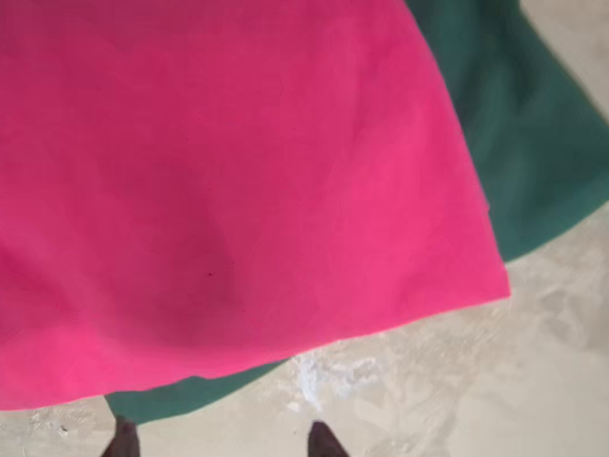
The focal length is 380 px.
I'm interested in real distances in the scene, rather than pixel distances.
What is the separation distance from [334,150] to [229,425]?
16.6 cm

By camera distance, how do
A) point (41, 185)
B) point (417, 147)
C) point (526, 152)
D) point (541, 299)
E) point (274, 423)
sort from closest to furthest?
1. point (41, 185)
2. point (417, 147)
3. point (526, 152)
4. point (274, 423)
5. point (541, 299)

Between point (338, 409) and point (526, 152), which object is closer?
point (526, 152)

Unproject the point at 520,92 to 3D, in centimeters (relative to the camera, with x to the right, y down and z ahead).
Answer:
(9.6, -5.9, 20.2)

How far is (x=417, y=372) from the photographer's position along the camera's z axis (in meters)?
0.241

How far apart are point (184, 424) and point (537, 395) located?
200 mm

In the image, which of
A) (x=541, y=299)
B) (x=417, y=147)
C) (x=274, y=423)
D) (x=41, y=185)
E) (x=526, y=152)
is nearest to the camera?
(x=41, y=185)

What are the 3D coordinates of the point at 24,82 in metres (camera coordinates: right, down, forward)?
(-0.093, -0.046, 0.111)

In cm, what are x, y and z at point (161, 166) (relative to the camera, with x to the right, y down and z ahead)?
(-5.0, -2.0, 12.5)

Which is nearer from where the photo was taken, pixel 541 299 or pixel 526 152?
pixel 526 152

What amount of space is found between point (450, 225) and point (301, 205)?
0.185ft

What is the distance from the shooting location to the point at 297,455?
226 millimetres

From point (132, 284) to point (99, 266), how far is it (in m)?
0.013

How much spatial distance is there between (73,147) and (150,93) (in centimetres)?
3.1

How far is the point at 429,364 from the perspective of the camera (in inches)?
9.54

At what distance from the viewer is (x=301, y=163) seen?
136 millimetres

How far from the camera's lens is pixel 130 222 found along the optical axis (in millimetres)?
122

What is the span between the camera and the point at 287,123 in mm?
135

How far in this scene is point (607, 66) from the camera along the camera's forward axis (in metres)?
0.278

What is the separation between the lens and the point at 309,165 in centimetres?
13.6

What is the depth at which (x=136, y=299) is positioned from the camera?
123 mm

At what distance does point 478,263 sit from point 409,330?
9.6 centimetres

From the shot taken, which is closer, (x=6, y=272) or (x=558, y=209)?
(x=6, y=272)
